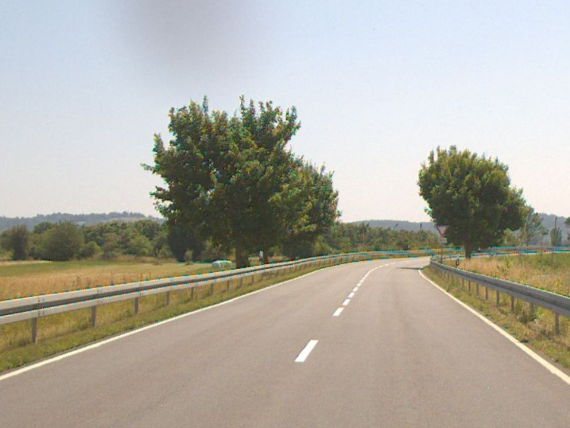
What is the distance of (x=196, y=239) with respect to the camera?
76.2 metres

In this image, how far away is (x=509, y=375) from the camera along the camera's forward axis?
15549mm

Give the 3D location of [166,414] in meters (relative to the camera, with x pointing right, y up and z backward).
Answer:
(-1.09, -1.77, -11.98)

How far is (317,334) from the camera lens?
2247 cm

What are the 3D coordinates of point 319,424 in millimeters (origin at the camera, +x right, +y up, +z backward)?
(299, -1765, -11280)

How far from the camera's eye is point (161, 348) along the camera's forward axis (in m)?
19.6

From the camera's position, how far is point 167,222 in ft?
245

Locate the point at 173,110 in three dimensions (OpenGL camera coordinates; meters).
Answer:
(-6.23, 5.56, -73.52)

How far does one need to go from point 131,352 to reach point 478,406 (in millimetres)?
7470

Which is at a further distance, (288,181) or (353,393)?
(288,181)

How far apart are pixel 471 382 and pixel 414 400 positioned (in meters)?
2.03

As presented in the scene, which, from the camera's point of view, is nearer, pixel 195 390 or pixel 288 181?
pixel 195 390

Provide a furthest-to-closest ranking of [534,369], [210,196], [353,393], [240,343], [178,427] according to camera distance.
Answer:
[210,196] > [240,343] > [534,369] > [353,393] > [178,427]

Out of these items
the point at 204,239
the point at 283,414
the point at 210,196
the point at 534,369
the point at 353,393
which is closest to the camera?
the point at 283,414

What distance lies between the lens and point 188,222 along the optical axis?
74632 millimetres

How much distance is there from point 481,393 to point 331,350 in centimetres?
543

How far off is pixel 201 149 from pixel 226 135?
244 centimetres

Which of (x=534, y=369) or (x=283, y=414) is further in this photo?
(x=534, y=369)

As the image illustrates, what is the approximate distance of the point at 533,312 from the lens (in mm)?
26176

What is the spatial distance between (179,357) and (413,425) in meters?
7.21

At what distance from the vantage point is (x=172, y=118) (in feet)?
241

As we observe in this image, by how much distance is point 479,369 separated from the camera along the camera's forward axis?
16110 millimetres

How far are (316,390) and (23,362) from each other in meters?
5.02
